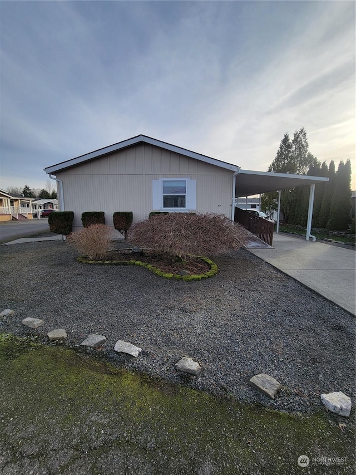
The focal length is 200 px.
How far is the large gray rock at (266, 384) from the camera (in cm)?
159.9
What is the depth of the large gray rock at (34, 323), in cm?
247.9
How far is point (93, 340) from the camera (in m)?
2.12
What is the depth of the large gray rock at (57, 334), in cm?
223.6
